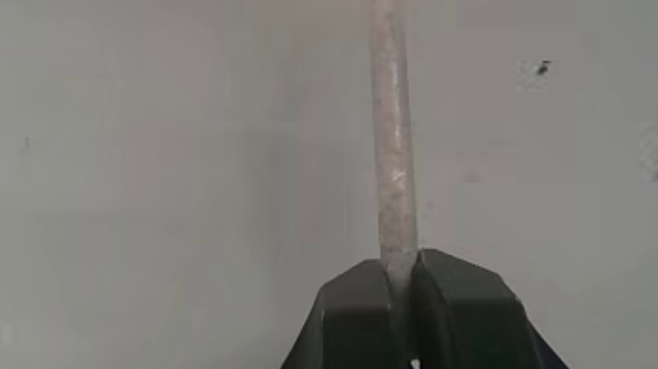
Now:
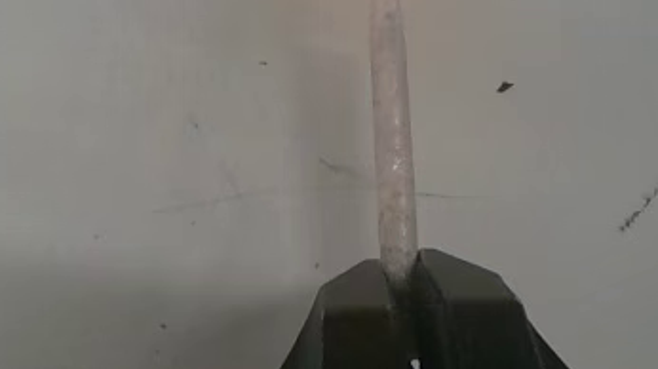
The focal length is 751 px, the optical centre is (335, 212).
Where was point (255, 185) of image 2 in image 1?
[343, 148]
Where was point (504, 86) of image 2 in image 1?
[543, 70]
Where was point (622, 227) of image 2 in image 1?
[657, 179]
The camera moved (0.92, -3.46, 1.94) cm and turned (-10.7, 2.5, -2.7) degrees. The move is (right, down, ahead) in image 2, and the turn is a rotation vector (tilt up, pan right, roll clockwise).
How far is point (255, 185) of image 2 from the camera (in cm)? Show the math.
In image 1: (343, 148)
Lens distortion: small
Without the rotation = (343, 148) rotated by (10.7, -2.5, 2.7) degrees = (316, 2)
Disparity in y = 2 - 185 = -183 px
Pixels from centre = 2 - 212 = -210 px
Depth = (focal length * move down - pixels from centre * move ahead) / disparity = (751 * (-3.46) - (-210) * 1.94) / (-183) = (-2598.46 - (-407.4)) / (-183) = -2191.06 / (-183) = 12.0 cm
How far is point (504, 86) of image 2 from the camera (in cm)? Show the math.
In image 1: (543, 70)
Lens distortion: small
Without the rotation = (543, 70) rotated by (10.7, -2.5, 2.7) degrees = (528, -70)
Disparity in y = -70 - 86 = -156 px
Pixels from centre = -70 - 212 = -282 px
Depth = (focal length * move down - pixels from centre * move ahead) / disparity = (751 * (-3.46) - (-282) * 1.94) / (-156) = (-2598.46 - (-547.08)) / (-156) = -2051.38 / (-156) = 13.1 cm
